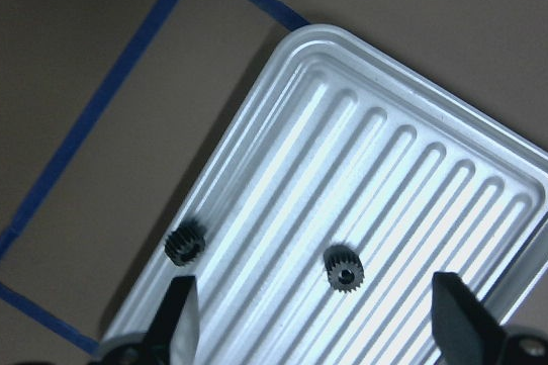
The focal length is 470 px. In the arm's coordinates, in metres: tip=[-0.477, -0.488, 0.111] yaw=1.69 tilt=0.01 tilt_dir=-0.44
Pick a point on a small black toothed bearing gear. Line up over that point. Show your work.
Small black toothed bearing gear: at (185, 243)
Where the gripper would land: (300, 195)
Offset right in the image ≈ -0.066 m
Offset up in the image ≈ -0.022 m
Image right, in the arm's axes = (cos(yaw), sin(yaw)) = (cos(1.69), sin(1.69)) = (-0.119, 0.993)
Image up, in the arm's axes = (-sin(yaw), cos(yaw)) = (-0.993, -0.119)
Move = offset right × image right + offset up × image up = -0.066 × (-0.119, 0.993) + (-0.022) × (-0.993, -0.119) = (0.030, -0.063) m
New position = tip + move = (-0.477, -0.488) + (0.030, -0.063) = (-0.447, -0.551) m
Distance to move = √(0.030² + (-0.063)²) = 0.070 m
Lined up before moving (within 0.02 m)? 0.070 ≥ 0.02, so no
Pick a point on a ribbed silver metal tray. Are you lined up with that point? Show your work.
Ribbed silver metal tray: at (342, 150)
Where the gripper would land: (300, 195)
Offset right in the image ≈ 0.024 m
Offset up in the image ≈ 0.026 m
Image right, in the arm's axes = (cos(yaw), sin(yaw)) = (cos(1.69), sin(1.69)) = (-0.119, 0.993)
Image up, in the arm's axes = (-sin(yaw), cos(yaw)) = (-0.993, -0.119)
Move = offset right × image right + offset up × image up = 0.024 × (-0.119, 0.993) + 0.026 × (-0.993, -0.119) = (-0.029, 0.021) m
New position = tip + move = (-0.477, -0.488) + (-0.029, 0.021) = (-0.506, -0.467) m
Distance to move = √((-0.029)² + 0.021²) = 0.036 m
Lined up (within 0.02 m)? 0.036 ≥ 0.02, so no
